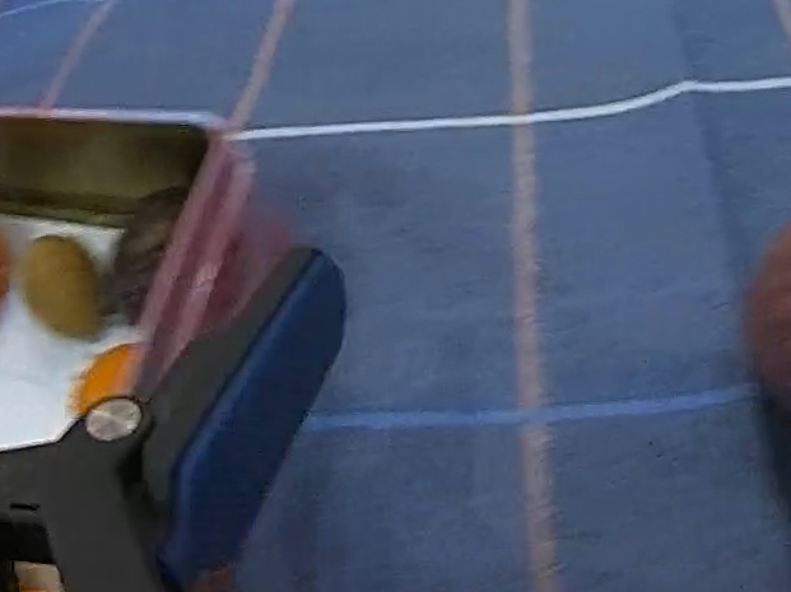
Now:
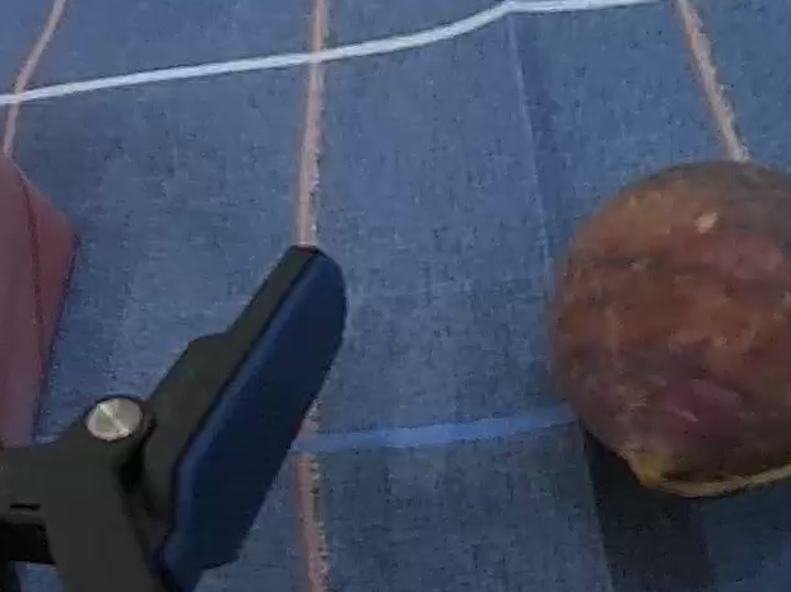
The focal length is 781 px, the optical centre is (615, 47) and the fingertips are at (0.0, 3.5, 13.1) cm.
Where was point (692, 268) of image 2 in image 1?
out of view
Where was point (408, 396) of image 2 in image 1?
[618, 378]
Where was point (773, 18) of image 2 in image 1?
out of view
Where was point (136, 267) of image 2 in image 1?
[368, 280]
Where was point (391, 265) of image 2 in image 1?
[599, 280]
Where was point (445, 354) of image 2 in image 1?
[646, 346]
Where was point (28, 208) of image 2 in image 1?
[270, 228]
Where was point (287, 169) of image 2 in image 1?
[504, 206]
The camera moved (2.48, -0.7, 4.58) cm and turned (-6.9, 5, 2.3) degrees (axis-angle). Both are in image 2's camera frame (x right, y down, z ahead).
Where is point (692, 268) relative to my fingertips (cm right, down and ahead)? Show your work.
Same point in image 1: out of view, so can't triangulate
Estimated depth ≈ 9.5 cm
Right of the camera = (x − centre x) × depth ÷ focal length = (692 − 615) × 9.5 ÷ 781 = 0.9 cm
Down from the camera = (y − centre y) × depth ÷ focal length = (268 − 47) × 9.5 ÷ 781 = 2.7 cm
Offset = (right, down, depth) − fingertips = (0.9, 2.7, 9.5) − (0.0, 3.5, 13.1) = (0.9, -0.8, -3.6) cm
Would the fingertips close on that exact spot? maybe
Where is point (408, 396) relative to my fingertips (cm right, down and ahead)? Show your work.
Same point in image 1: (618, 378)
Lens distortion: too large to triangulate
Estimated depth ≈ 12.2 cm
Right of the camera ≈ -3.6 cm
Down from the camera ≈ 6.0 cm
Offset = (right, down, depth) − fingertips = (-3.6, 6.0, 12.2) − (0.0, 3.5, 13.1) = (-3.6, 2.5, -0.9) cm
Would the fingertips close on that exact spot? no
